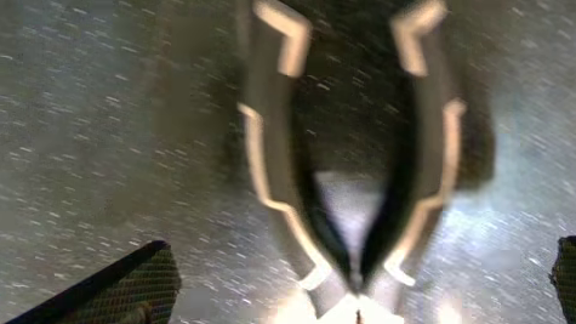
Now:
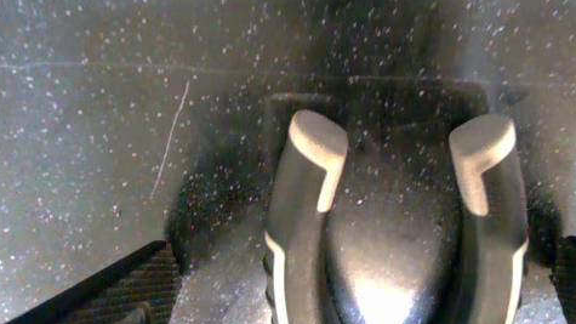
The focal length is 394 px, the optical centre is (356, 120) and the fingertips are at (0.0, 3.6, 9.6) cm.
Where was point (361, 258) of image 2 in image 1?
[328, 138]
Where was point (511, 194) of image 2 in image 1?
[443, 59]
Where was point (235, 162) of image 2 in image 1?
[216, 53]
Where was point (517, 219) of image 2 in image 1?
[448, 79]
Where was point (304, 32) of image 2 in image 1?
out of view
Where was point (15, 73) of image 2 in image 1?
out of view
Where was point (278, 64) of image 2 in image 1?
out of view
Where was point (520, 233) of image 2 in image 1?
[451, 91]
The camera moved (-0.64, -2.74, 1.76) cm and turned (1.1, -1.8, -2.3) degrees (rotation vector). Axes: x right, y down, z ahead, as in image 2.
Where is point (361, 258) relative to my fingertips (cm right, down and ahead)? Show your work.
In image 1: (328, 138)
Lens distortion: small
Without the rotation = (328, 138) rotated by (-1.1, 1.8, 2.3) degrees = (340, 145)
Disparity in y = 145 − 258 = -113 px
Pixels from centre = 145 − 120 = 25 px
Depth = (focal length × move down − pixels from centre × move ahead) / disparity = (394 × (-2.74) − 25 × 1.76) / (-113) = (-1079.56 − 44) / (-113) = -1123.56 / (-113) = 9.9 cm
Right of the camera = (x − centre x) × depth / focal length = (361 − 356) × 9.9 / 394 = 0.1 cm
Down from the camera = (y − centre y) × depth / focal length = (258 − 120) × 9.9 / 394 = 3.5 cm
From the fingertips = (right, down, depth) − fingertips = (0.1, 3.5, 9.9) − (0.0, 3.6, 9.6) = (0.1, -0.1, 0.3) cm
If I closed now, would that point be between the fingertips? yes
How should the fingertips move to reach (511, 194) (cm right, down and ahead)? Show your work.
In image 1: (443, 59)
Lens distortion: small
Without the rotation = (443, 59) rotated by (-1.1, 1.8, 2.3) degrees = (458, 70)
Disparity in y = 70 − 194 = -124 px
Pixels from centre = 70 − 120 = -50 px
Depth = (focal length × move down − pixels from centre × move ahead) / disparity = (394 × (-2.74) − (-50) × 1.76) / (-124) = (-1079.56 − (-88)) / (-124) = -991.56 / (-124) = 8.0 cm
Right of the camera = (x − centre x) × depth / focal length = (511 − 356) × 8.0 / 394 = 3.1 cm
Down from the camera = (y − centre y) × depth / focal length = (194 − 120) × 8.0 / 394 = 1.5 cm
From the fingertips = (right, down, depth) − fingertips = (3.1, 1.5, 8.0) − (0.0, 3.6, 9.6) = (3.1, -2.1, -1.6) cm
If I closed now, would that point be between the fingertips? no
